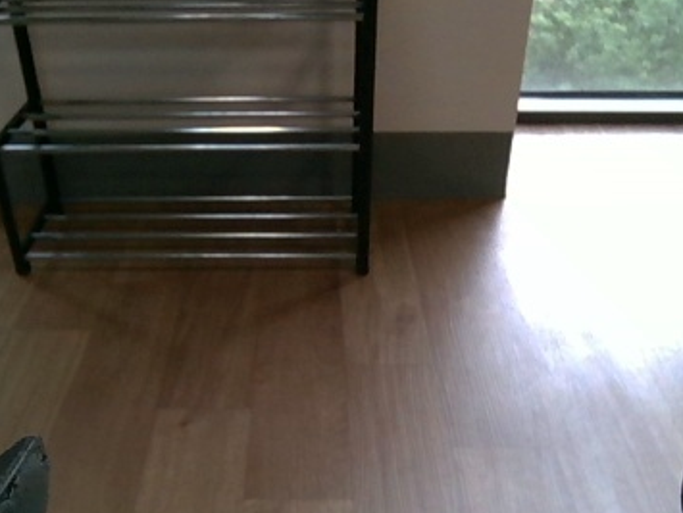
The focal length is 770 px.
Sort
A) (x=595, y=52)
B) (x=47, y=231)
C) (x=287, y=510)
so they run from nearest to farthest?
(x=287, y=510) → (x=47, y=231) → (x=595, y=52)

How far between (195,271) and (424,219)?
38.0cm

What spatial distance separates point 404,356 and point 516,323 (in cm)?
16.4

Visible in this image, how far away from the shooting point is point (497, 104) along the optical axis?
1243mm

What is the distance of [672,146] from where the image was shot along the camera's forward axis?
4.927ft

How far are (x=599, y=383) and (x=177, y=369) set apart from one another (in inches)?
19.34

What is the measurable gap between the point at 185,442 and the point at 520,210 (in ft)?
2.328

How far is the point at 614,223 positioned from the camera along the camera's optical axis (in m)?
1.227

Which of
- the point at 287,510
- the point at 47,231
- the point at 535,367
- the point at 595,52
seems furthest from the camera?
the point at 595,52

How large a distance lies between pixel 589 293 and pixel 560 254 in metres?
0.103

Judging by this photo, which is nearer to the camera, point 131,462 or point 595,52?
point 131,462

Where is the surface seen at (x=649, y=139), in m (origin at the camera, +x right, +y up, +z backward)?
(0.598, 0.227, -1.531)

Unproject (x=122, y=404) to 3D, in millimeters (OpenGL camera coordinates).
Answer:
(-246, -167, -842)

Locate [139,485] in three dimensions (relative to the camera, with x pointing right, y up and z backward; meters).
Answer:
(-0.201, -0.228, -0.743)

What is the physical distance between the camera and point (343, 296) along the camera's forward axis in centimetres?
104.2

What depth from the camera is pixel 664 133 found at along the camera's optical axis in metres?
1.562

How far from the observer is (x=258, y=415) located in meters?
0.832

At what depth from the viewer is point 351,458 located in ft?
2.559

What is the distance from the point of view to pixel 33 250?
1137 mm

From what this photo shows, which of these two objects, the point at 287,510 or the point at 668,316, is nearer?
the point at 287,510

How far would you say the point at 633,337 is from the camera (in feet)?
3.177

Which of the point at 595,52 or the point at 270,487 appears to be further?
the point at 595,52

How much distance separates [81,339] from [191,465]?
0.275m
